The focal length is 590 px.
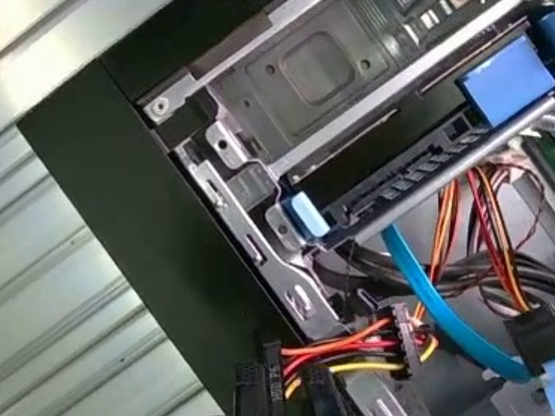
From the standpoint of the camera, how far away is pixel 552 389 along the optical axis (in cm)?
17.5

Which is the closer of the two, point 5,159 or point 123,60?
point 123,60

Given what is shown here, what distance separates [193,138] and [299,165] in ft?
0.128

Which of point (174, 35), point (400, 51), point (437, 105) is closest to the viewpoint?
point (174, 35)

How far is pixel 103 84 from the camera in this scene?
0.187 m

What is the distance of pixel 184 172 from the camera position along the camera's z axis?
0.642 ft

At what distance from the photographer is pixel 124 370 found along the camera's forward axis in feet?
1.248

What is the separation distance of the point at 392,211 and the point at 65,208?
234 mm

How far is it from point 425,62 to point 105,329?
0.883 ft

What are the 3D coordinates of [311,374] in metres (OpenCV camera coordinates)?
(0.008, 0.040, 0.148)

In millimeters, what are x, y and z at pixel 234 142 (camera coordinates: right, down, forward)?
(-15, -23, 205)

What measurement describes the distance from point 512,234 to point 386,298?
10.9 centimetres

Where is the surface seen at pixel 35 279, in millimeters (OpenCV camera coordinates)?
(-155, 45, 375)

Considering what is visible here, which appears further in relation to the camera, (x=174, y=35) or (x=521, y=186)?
(x=521, y=186)

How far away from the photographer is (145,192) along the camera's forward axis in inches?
7.54

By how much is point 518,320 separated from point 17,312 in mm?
314

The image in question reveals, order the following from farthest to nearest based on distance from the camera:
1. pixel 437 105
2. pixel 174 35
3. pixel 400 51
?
pixel 400 51 → pixel 437 105 → pixel 174 35

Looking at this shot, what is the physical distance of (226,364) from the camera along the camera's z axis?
0.198 metres

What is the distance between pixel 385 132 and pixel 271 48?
0.164 meters

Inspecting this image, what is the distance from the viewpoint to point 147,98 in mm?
190

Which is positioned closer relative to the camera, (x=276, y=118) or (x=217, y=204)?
(x=217, y=204)

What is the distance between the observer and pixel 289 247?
0.679 feet

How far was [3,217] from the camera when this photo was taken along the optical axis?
1.216ft
